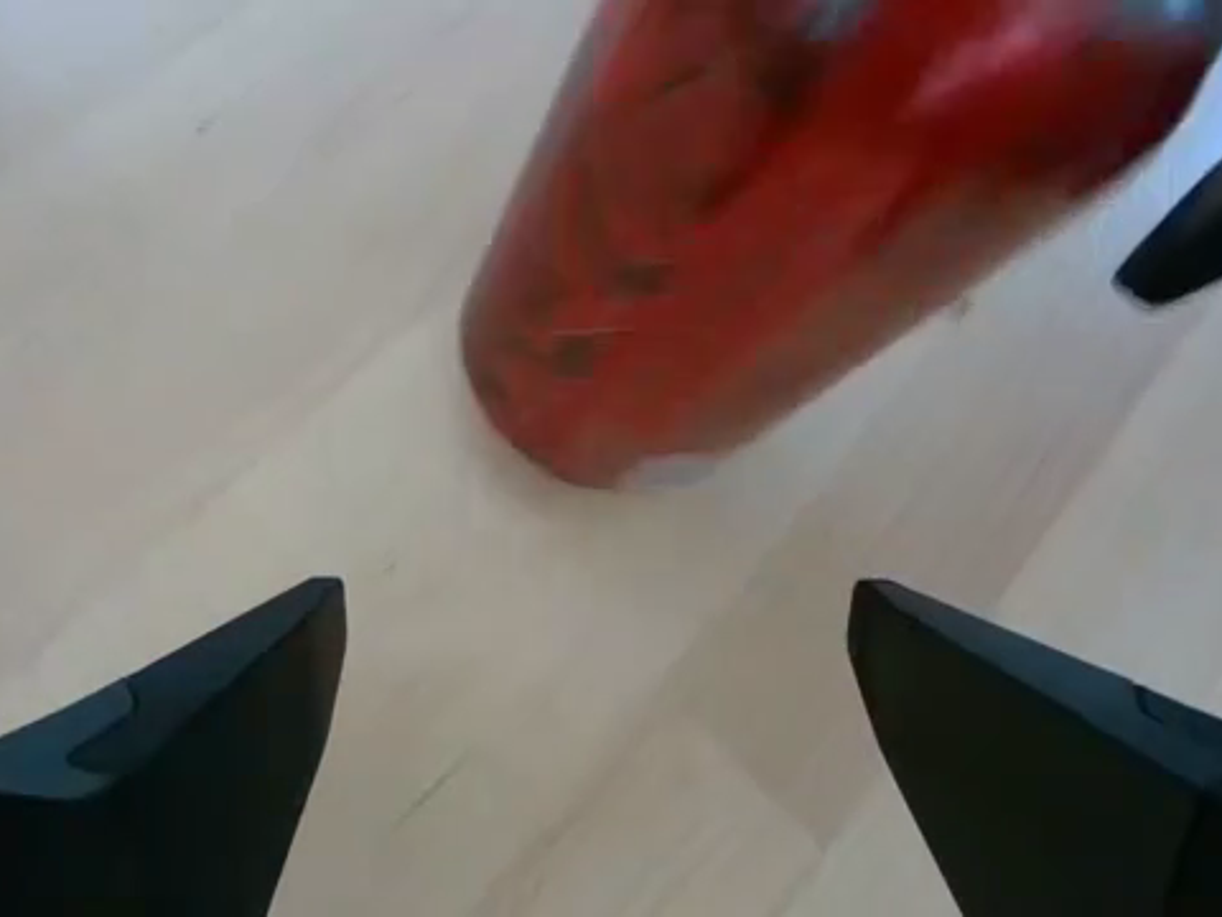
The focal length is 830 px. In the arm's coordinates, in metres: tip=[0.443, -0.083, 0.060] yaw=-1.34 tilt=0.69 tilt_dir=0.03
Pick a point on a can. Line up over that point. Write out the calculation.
Can: at (767, 230)
Going straight down, the gripper lands at: (515, 661)
Gap right in the image ≈ 0.015 m
Gap up in the image ≈ 0.041 m
Image right, in the arm's axes = (cos(yaw), sin(yaw)) = (cos(-1.34), sin(-1.34)) = (0.229, -0.973)
Image up, in the arm's axes = (-sin(yaw), cos(yaw)) = (0.973, 0.229)
Move = gap right × image right + gap up × image up = 0.015 × (0.229, -0.973) + 0.041 × (0.973, 0.229) = (0.043, -0.005) m
New position = tip + move = (0.443, -0.083) + (0.043, -0.005) = (0.486, -0.088) m
Length of the move = √(0.043² + (-0.005)²) = 0.043 m
Lined up before moving (within 0.02 m)? 0.043 ≥ 0.02, so no
